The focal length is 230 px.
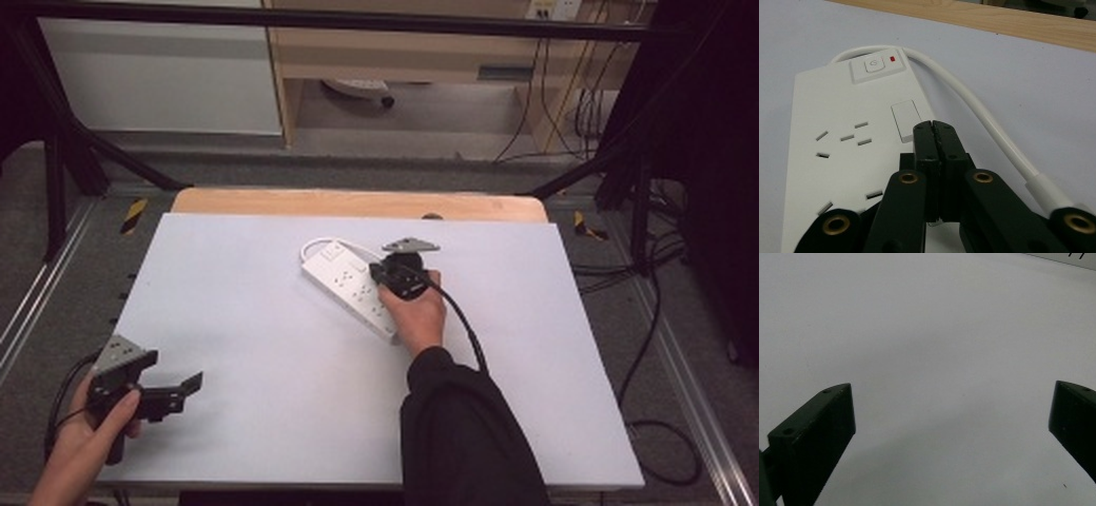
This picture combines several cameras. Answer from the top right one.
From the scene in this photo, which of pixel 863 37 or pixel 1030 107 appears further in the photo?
pixel 863 37

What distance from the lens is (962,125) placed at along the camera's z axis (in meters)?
0.15

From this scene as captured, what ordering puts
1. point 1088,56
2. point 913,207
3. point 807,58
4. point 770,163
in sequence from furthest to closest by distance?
point 807,58, point 1088,56, point 770,163, point 913,207

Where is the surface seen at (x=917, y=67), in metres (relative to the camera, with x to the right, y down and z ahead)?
(-0.009, -0.051, 0.198)

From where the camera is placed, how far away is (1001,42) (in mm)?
211

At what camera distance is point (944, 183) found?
79 mm

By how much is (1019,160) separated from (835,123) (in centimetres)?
10.1

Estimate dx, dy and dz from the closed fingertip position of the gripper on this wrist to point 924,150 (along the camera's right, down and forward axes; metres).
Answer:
(-0.003, 0.000, -0.028)

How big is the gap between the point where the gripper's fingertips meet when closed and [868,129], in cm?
3.8

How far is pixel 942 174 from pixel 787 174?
83 millimetres

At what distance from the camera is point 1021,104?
0.16 meters

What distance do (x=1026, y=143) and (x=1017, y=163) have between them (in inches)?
1.56

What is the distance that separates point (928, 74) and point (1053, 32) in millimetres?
160

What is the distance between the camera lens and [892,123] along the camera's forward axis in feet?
0.42

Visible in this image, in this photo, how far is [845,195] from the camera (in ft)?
0.34

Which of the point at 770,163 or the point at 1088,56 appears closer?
the point at 770,163

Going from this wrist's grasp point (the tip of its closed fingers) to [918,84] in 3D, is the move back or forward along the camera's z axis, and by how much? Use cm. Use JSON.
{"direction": "forward", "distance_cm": 3.4}

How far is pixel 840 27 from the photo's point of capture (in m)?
0.25

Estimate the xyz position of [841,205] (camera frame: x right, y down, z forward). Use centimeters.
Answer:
(-3.9, 3.5, 10.0)

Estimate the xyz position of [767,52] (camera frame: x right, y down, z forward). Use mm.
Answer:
(-172, -80, 233)

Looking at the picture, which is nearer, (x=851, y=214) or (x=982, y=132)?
(x=851, y=214)

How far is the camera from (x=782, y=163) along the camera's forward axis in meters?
0.14

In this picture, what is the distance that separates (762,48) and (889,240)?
0.28 metres

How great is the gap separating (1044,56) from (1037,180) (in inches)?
5.22

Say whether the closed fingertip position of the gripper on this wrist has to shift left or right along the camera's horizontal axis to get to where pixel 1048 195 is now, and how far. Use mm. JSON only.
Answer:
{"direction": "right", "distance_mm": 48}

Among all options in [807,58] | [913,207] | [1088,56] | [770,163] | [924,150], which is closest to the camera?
[913,207]

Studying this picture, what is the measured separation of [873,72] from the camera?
0.508ft
